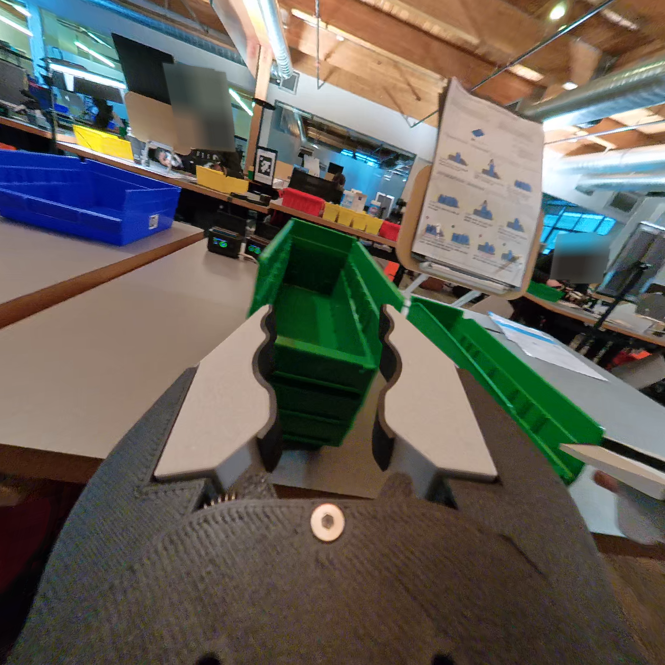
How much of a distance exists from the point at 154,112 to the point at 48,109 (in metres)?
0.494

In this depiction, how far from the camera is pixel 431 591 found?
4.2 centimetres

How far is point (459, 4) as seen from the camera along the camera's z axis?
327.7 centimetres

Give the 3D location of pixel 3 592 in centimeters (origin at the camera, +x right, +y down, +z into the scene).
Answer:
(-69.7, 55.2, 59.1)

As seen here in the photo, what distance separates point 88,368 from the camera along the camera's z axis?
0.265 metres

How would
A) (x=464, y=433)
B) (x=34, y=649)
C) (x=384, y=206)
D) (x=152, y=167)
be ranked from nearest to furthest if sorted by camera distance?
1. (x=34, y=649)
2. (x=464, y=433)
3. (x=152, y=167)
4. (x=384, y=206)

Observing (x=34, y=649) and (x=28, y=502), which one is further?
(x=28, y=502)

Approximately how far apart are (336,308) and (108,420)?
0.274 m

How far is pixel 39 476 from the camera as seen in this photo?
7.90 inches

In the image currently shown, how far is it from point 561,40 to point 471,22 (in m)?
1.169

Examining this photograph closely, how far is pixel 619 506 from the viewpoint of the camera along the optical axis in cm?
22.6

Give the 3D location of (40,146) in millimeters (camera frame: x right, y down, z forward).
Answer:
(-1703, -1084, 1625)

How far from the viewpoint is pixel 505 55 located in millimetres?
3557

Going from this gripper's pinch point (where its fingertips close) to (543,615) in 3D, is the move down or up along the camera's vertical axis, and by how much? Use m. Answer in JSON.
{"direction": "down", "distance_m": 0.055}

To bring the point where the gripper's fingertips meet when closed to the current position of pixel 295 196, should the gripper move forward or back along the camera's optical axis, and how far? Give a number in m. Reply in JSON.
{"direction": "forward", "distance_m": 1.650}

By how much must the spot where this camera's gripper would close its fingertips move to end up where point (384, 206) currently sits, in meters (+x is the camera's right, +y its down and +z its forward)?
(0.639, -1.516, 3.247)

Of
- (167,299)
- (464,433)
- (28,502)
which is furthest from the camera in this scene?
(28,502)

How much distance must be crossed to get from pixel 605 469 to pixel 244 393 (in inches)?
11.93

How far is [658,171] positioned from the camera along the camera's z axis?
4924mm

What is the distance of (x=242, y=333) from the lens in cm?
10.8

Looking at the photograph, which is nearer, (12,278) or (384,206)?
(12,278)

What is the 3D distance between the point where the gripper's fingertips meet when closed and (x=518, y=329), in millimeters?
1019

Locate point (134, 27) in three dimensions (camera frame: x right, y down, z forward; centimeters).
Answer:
(-352.1, -543.4, 497.2)

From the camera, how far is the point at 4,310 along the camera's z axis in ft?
0.965

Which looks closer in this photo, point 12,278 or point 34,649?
point 34,649

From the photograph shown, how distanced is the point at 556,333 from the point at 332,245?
10.749ft

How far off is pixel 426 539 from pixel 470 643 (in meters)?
0.012
